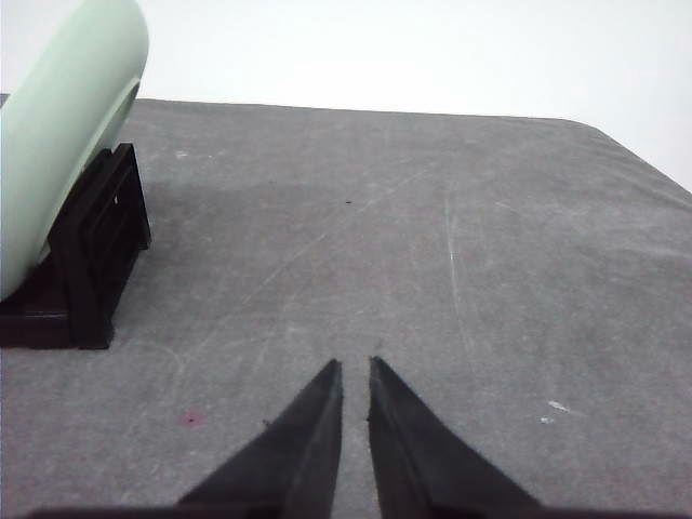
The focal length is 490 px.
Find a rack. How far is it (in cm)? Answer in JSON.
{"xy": [92, 249], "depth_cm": 26.1}
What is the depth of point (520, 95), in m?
0.691
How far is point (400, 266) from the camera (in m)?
0.372
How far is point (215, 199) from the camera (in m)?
0.442
